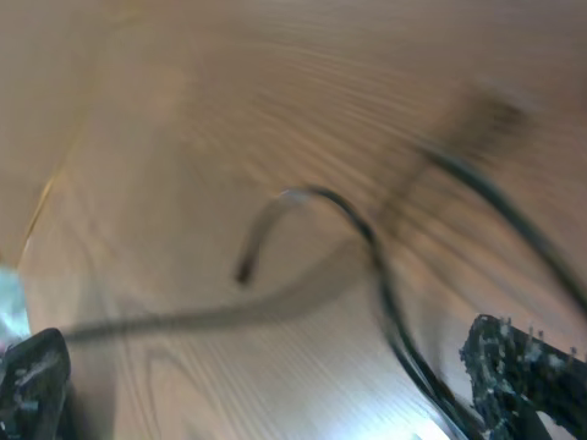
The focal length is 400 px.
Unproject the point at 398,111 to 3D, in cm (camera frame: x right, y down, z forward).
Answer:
(7.5, -7.9, 29.6)

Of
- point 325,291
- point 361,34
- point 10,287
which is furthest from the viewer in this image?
point 10,287

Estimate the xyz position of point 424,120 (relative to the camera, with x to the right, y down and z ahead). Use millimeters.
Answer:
(89, -68, 280)

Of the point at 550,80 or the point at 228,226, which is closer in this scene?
the point at 550,80

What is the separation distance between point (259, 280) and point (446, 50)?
22.4 cm

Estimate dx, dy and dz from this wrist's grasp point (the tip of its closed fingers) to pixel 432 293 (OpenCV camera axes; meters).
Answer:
(0.092, 0.010, 0.151)

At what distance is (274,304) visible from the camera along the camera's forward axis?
0.322m

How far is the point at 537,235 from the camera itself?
0.721 feet

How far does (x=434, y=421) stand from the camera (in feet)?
0.740

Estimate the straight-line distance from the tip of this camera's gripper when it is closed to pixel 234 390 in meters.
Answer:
0.257

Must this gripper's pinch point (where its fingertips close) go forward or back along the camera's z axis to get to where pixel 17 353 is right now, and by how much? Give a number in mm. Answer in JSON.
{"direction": "back", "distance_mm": 22}

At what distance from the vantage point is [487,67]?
0.262m

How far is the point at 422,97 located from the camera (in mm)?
286

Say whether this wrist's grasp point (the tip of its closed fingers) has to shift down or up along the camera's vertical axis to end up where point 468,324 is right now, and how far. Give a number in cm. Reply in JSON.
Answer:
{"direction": "down", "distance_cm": 2.3}

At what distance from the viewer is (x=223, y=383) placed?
0.335 m

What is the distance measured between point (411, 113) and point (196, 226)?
0.803 feet

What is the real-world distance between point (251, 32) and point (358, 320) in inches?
13.89

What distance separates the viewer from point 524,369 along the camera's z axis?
0.260 ft

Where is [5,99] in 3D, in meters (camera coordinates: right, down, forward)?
(-0.550, -0.231, 0.703)

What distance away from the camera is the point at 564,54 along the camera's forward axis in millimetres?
236

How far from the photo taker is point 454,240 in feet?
0.808

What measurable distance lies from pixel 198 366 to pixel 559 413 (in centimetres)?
33.5

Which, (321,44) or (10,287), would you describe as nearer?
(321,44)

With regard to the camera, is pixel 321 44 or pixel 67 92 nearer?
pixel 321 44

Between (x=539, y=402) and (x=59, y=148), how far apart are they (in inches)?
36.50

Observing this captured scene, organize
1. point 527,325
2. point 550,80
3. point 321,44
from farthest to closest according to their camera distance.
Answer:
point 321,44, point 550,80, point 527,325

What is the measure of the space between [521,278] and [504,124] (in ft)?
0.300
